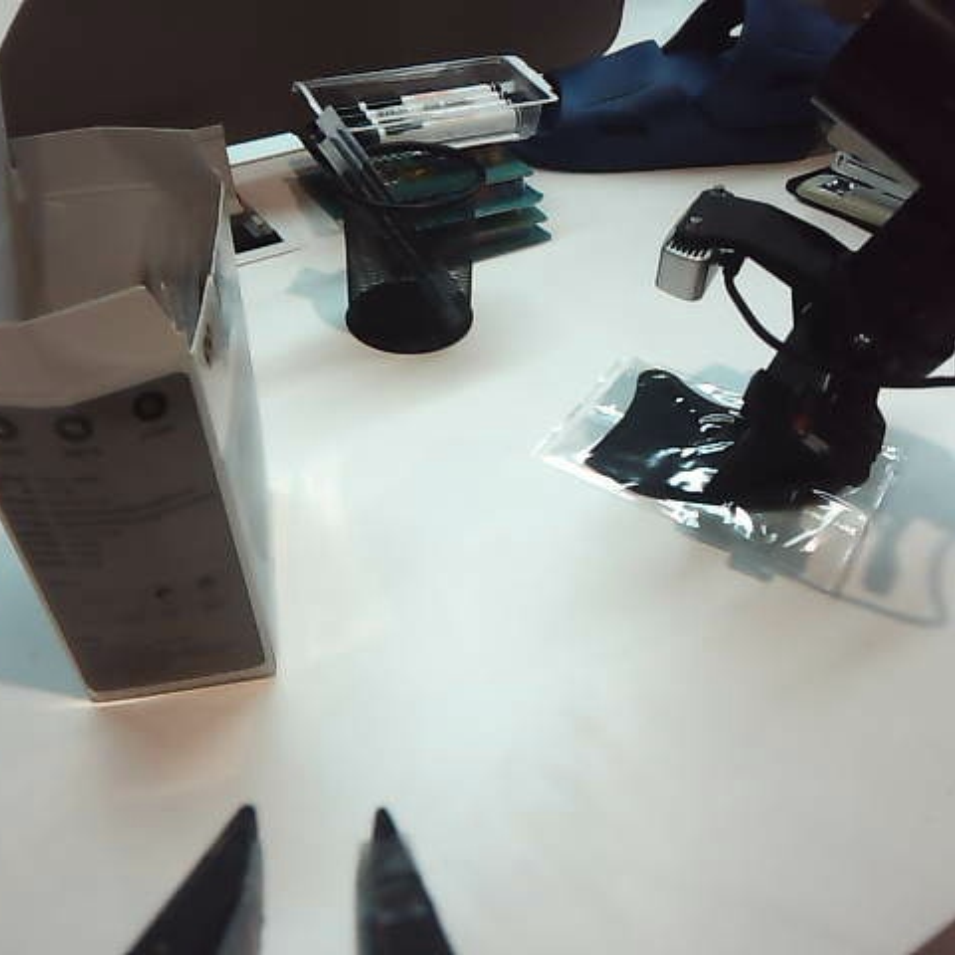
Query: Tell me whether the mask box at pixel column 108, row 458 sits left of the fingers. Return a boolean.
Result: True
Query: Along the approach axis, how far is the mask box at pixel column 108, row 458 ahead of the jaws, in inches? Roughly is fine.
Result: 8 inches ahead.
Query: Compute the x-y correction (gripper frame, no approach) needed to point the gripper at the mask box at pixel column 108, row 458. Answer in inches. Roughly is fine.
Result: The gripper should go 3 inches to the left and 2 inches down.
